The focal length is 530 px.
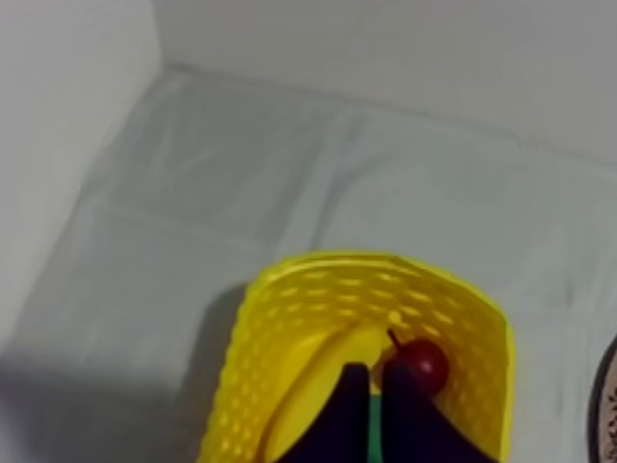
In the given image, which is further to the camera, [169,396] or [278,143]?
[278,143]

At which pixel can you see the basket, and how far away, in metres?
[356, 262], 0.389 metres

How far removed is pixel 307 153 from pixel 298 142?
18 millimetres

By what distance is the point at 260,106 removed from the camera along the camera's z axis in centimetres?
61.2

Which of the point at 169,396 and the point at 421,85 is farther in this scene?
the point at 421,85

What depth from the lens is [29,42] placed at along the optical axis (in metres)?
0.399

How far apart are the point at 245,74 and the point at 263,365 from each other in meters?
0.380

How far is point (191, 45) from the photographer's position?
2.044ft

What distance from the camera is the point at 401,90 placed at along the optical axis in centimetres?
59.2

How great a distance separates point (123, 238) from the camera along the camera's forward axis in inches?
20.42

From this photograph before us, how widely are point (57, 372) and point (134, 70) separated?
36.2cm

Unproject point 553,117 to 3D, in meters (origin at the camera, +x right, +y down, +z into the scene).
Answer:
(0.283, -0.134, 0.555)

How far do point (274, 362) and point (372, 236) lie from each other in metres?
0.165

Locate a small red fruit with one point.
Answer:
[421, 364]

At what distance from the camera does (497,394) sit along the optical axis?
1.132 feet

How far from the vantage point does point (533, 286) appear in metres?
0.488

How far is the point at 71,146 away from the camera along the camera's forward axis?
20.23 inches

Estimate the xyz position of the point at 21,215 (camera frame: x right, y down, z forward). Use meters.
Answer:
(-0.277, -0.015, 0.452)
